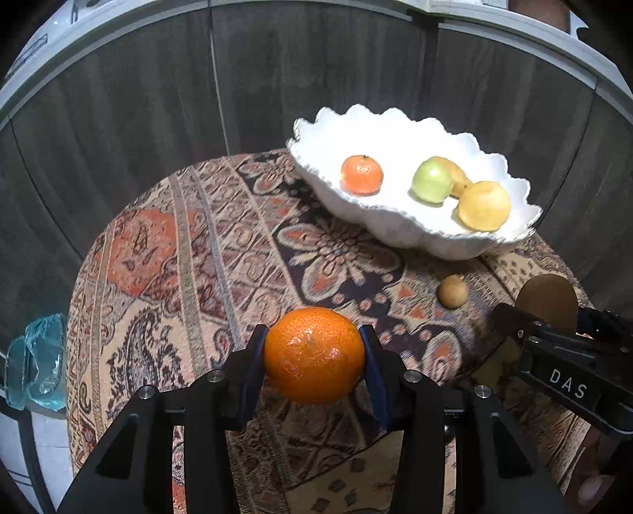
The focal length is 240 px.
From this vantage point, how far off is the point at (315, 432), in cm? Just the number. 12
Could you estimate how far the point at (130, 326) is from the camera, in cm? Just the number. 16
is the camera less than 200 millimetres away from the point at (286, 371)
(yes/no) yes
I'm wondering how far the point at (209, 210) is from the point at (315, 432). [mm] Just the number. 235
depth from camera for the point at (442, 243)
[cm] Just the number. 15
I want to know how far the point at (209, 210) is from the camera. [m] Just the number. 0.25
